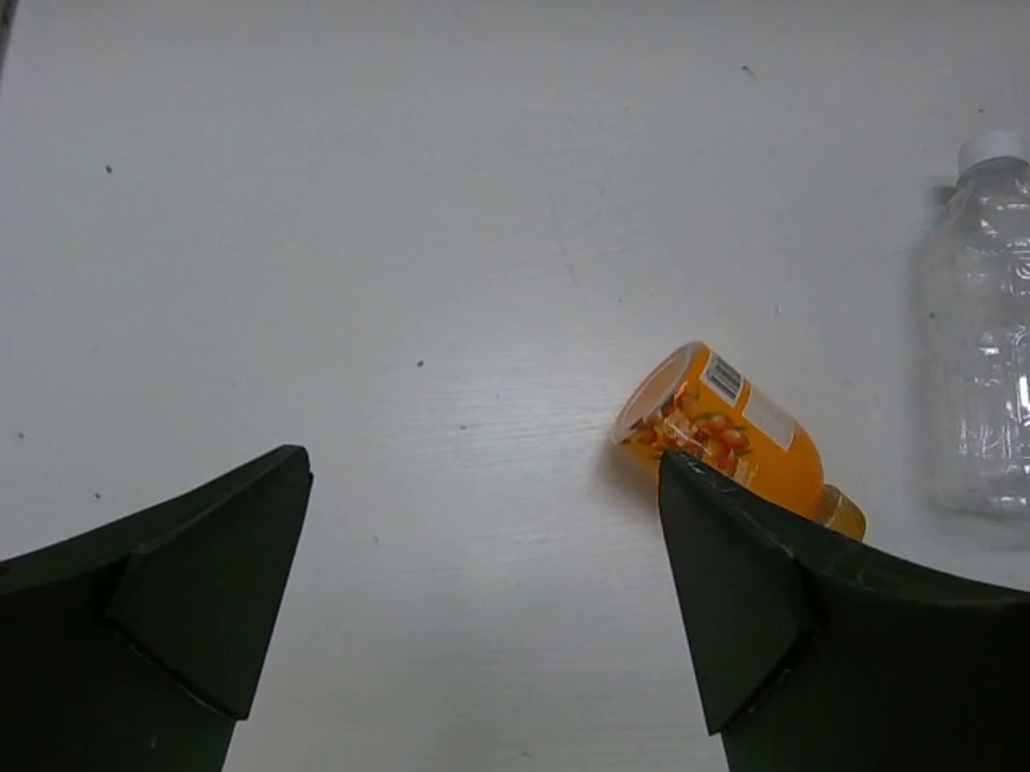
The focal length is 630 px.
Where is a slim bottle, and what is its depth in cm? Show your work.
Location: (979, 338)
Edges: (972, 142), (972, 512)
Apparent span = 512 - 142 = 370 px
Actual span ~ 20.6 cm
Depth = focal length * actual span / apparent span = 630 * 20.6 / 370 = 35.1 cm
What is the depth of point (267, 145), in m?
0.395
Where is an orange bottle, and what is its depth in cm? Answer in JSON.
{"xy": [723, 420], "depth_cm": 26.2}
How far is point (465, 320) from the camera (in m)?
0.357
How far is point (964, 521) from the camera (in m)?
0.320
